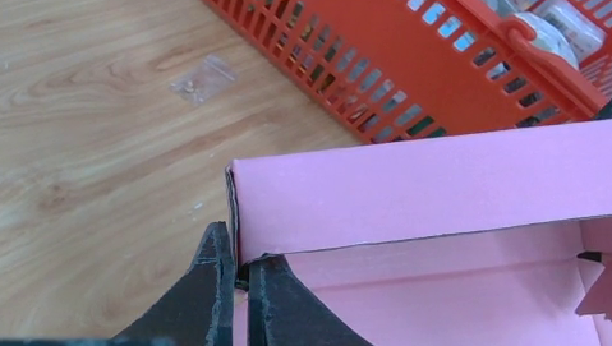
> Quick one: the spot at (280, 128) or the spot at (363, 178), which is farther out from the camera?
spot at (280, 128)
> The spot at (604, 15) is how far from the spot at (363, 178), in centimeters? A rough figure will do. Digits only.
63
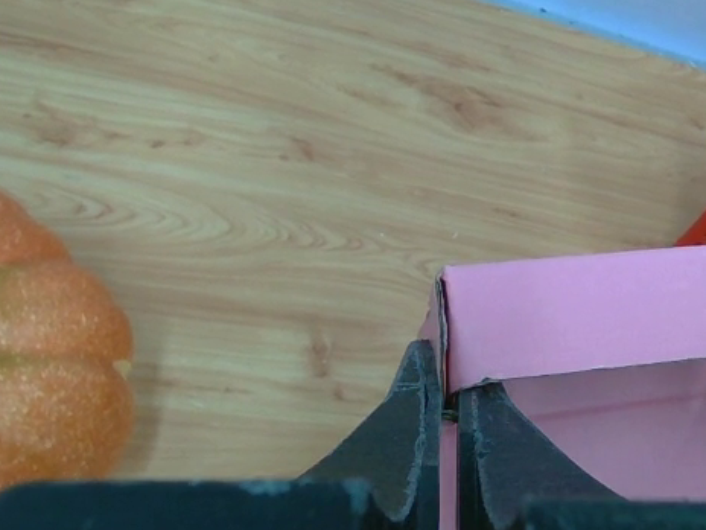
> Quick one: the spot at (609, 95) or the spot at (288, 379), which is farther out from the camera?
spot at (609, 95)
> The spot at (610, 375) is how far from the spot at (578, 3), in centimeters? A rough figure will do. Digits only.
65
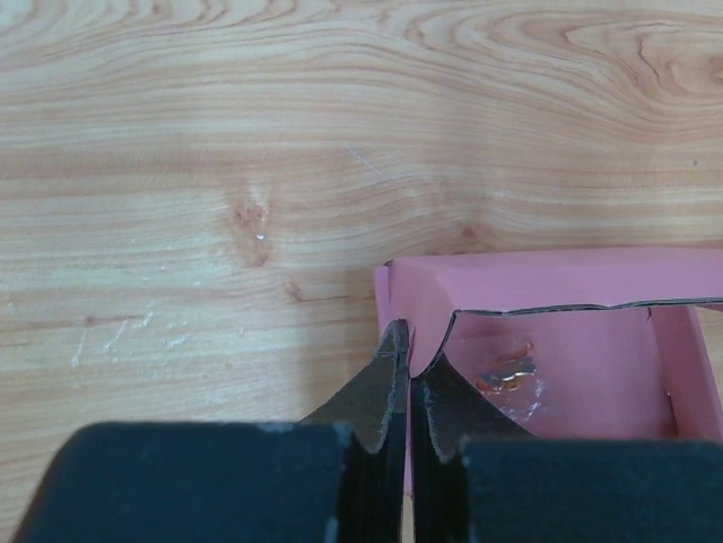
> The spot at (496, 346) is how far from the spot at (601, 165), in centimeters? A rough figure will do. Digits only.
10
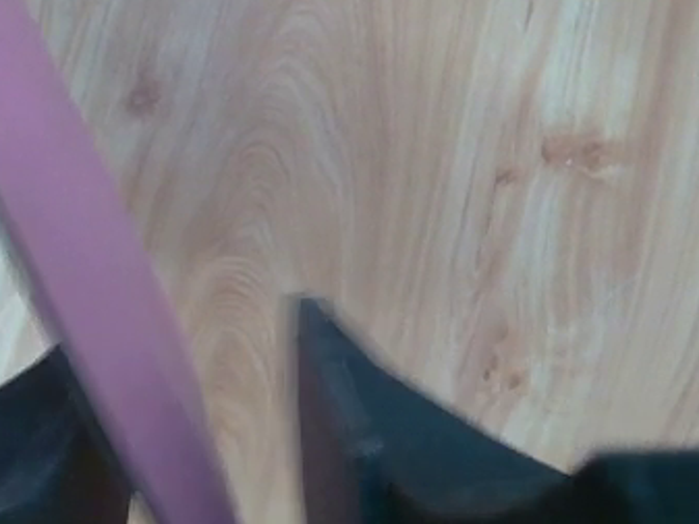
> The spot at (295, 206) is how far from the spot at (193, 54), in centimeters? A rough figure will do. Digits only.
7
